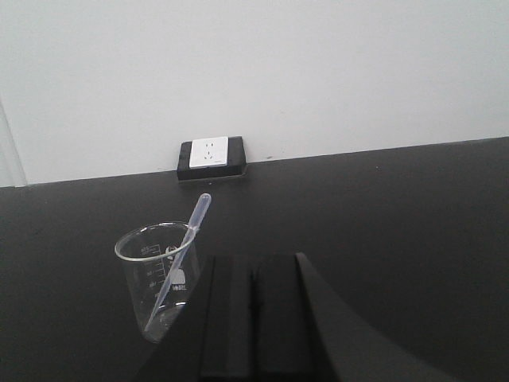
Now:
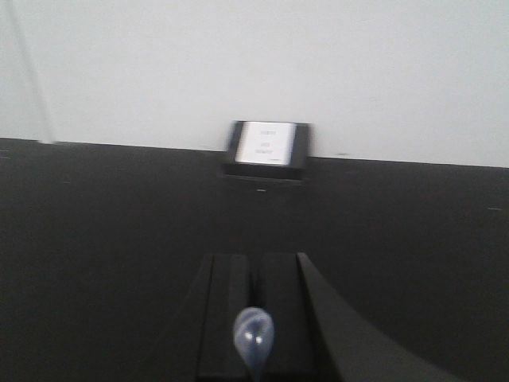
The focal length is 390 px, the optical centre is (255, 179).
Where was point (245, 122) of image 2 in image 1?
[190, 142]
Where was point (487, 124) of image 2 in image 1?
[363, 118]
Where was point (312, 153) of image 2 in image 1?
[246, 159]
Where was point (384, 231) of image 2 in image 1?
[300, 187]
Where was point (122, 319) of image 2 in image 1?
[111, 253]
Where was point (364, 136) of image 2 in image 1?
[282, 140]
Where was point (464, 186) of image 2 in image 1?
[355, 160]
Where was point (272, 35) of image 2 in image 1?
[203, 73]
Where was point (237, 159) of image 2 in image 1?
[188, 166]
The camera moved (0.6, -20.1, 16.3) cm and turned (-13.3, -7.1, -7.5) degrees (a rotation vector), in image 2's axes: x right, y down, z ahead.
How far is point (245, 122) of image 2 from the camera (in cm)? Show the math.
Same point in image 1: (190, 142)
Lens distortion: small
Without the rotation = (190, 142) rotated by (13.3, 7.1, 7.5) degrees = (249, 43)
Disparity in y = 43 - 122 = -79 px
Pixels from centre = 43 - 179 = -136 px
Depth = (focal length * move down - pixels from centre * move ahead) / disparity = (390 * (-20.1) - (-136) * 16.3) / (-79) = (-7839 - (-2216.8)) / (-79) = -5622.2 / (-79) = 71.2 cm
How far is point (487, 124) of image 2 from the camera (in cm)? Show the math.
Same point in image 1: (363, 118)
Lens distortion: small
Without the rotation = (363, 118) rotated by (13.3, 7.1, 7.5) degrees = (441, 35)
Disparity in y = 35 - 124 = -89 px
Pixels from centre = 35 - 179 = -144 px
Depth = (focal length * move down - pixels from centre * move ahead) / disparity = (390 * (-20.1) - (-144) * 16.3) / (-89) = (-7839 - (-2347.2)) / (-89) = -5491.8 / (-89) = 61.7 cm
